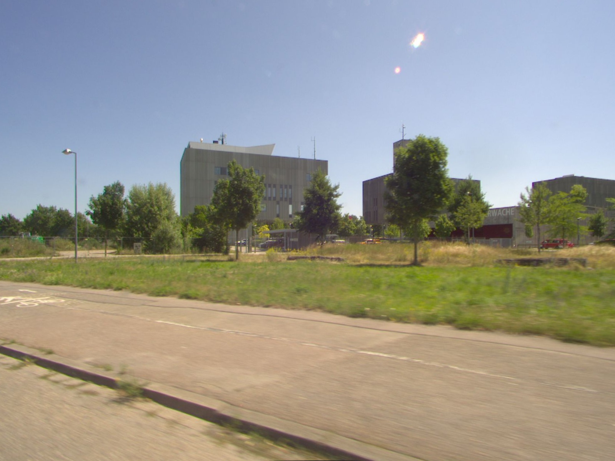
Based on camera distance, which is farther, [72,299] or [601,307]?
[72,299]

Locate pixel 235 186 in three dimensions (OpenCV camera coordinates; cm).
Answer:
(-511, -295, 2677)

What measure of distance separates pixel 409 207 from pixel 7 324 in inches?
706

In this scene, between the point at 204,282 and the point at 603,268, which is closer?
the point at 204,282

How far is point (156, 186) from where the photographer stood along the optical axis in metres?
50.4

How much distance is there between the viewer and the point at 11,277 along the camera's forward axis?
1359cm

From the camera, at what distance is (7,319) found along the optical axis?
689 centimetres

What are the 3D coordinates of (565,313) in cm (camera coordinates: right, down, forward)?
(432, 133, 622)

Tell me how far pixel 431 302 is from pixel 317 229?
34467 millimetres

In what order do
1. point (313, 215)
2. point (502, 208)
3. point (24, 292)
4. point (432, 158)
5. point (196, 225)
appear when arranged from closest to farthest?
1. point (24, 292)
2. point (432, 158)
3. point (313, 215)
4. point (196, 225)
5. point (502, 208)

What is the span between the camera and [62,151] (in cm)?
2568

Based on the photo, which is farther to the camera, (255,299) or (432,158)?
(432,158)

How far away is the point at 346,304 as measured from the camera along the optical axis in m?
7.09

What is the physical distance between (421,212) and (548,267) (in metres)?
6.35

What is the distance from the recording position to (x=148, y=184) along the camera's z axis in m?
50.5

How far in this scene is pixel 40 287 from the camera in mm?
11080

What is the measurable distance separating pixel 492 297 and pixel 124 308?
311 inches

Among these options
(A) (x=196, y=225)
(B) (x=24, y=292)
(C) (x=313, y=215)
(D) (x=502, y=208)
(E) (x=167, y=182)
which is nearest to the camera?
(B) (x=24, y=292)

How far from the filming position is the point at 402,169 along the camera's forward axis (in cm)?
2102

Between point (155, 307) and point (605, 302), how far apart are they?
9270mm

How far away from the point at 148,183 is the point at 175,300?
45621mm

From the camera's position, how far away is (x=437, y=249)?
2606 cm

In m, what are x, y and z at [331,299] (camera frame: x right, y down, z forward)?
(0.51, 1.37, 7.81)
